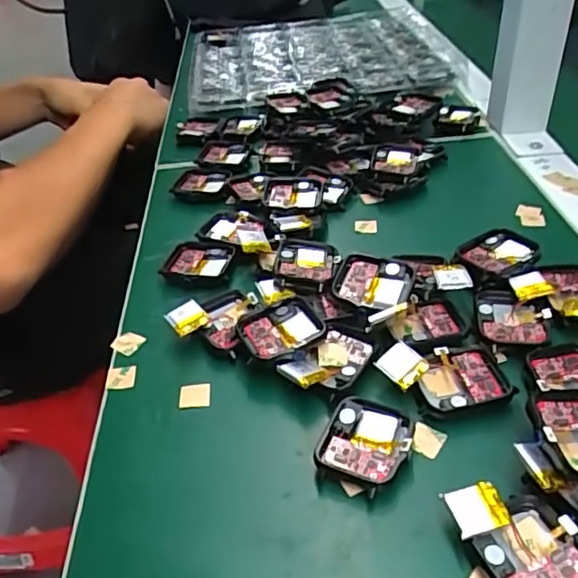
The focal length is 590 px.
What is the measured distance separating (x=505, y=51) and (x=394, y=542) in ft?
1.351

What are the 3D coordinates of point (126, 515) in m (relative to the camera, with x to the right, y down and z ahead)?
(-0.070, 0.097, 0.255)

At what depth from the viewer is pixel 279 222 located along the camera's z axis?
15.59 inches

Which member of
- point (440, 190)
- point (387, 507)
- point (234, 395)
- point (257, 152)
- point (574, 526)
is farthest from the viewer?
point (257, 152)

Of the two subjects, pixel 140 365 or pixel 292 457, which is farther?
pixel 140 365

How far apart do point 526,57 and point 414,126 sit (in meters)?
0.100

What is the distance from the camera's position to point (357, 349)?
0.310 meters

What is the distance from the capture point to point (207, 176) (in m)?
0.479

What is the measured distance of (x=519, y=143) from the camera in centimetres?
50.9

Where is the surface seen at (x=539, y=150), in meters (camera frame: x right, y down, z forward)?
(0.206, -0.114, 0.488)

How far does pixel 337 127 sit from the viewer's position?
1.633ft

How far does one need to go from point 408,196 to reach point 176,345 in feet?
0.700

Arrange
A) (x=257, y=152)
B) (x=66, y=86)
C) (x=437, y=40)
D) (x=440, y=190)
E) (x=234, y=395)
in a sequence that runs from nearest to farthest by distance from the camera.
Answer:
1. (x=234, y=395)
2. (x=440, y=190)
3. (x=257, y=152)
4. (x=437, y=40)
5. (x=66, y=86)

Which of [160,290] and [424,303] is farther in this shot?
[160,290]

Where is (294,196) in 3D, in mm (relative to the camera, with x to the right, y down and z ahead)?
(4, -66, 425)

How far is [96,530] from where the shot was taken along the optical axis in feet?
0.813

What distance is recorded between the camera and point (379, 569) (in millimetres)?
229

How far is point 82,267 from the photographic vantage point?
543mm

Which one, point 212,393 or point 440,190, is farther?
point 440,190

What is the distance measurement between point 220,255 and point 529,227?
0.212m

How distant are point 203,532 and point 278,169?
30.4cm

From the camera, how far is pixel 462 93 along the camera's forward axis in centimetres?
60.2

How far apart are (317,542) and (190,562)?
0.051 m
